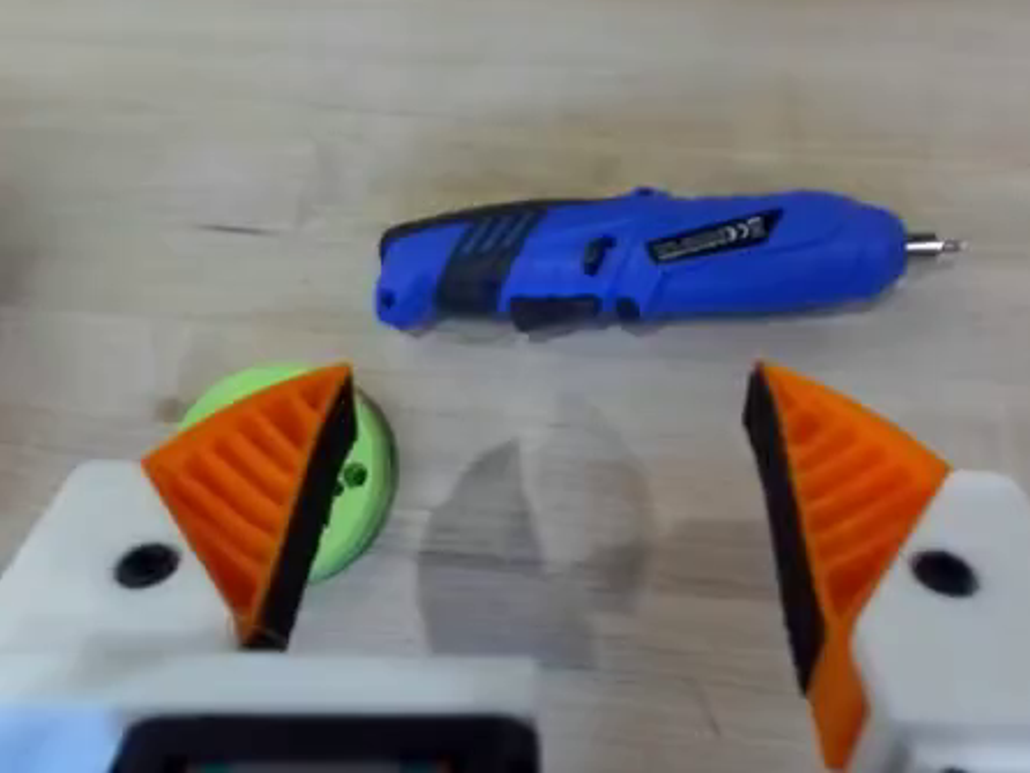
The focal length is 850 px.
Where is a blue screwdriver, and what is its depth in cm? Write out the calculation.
Pixel: (640, 261)
Edges: (378, 280), (928, 235)
Apparent size = √((928 - 378)² + (280 - 235)²) = 552 px
Physical size ≈ 22.3 cm
Depth = focal length × physical size / apparent size = 850 × 22.3 / 552 = 34.3 cm
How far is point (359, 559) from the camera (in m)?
0.338
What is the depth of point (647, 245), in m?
0.317
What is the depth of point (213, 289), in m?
0.378
